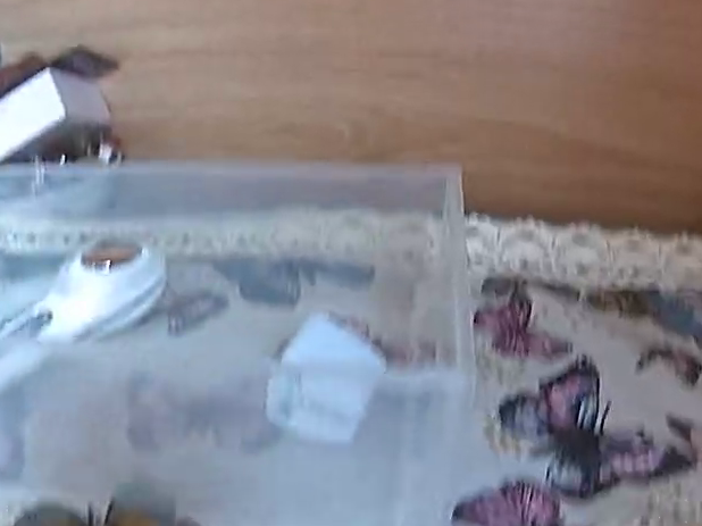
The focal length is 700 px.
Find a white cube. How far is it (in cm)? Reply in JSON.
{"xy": [326, 375], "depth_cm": 19.1}
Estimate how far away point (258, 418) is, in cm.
20.6
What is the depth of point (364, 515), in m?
0.227
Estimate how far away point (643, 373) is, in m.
0.301
